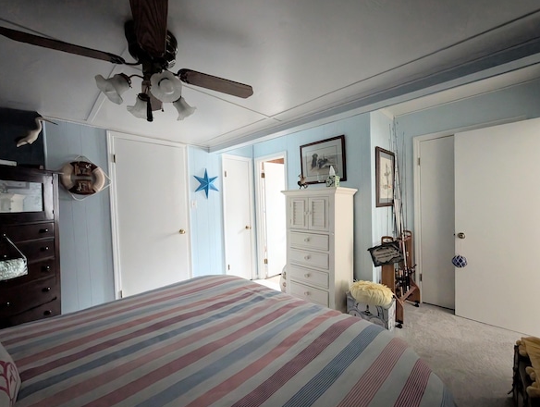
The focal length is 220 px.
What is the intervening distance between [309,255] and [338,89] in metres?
1.68

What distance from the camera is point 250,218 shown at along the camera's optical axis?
3885 millimetres

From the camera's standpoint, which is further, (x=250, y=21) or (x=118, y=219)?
(x=118, y=219)

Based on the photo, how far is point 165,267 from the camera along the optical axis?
9.50 ft

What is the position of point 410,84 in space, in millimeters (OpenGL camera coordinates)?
(1017, 858, -1610)

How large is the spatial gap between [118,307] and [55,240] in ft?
3.48

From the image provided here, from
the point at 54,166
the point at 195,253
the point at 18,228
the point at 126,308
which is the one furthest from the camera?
the point at 195,253

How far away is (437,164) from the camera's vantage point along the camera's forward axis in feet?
8.65

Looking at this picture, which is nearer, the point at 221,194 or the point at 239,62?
the point at 239,62

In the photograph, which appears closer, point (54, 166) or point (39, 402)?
point (39, 402)

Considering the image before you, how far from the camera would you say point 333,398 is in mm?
669

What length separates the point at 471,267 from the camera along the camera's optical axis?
2.29 metres

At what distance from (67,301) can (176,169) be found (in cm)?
177

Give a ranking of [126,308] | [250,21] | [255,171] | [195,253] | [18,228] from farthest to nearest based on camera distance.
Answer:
[255,171] > [195,253] > [18,228] > [126,308] > [250,21]

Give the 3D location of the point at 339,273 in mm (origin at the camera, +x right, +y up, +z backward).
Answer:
(750, -744, -2362)

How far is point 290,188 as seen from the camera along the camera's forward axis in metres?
3.36

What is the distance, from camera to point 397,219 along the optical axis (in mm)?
2748

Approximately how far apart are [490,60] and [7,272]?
10.9 ft

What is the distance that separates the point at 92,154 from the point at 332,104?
2492mm

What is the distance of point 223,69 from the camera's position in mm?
1439

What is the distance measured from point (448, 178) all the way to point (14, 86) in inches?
157

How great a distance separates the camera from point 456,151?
7.74ft

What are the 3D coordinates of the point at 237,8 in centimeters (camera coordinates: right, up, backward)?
(-14, 85, -99)
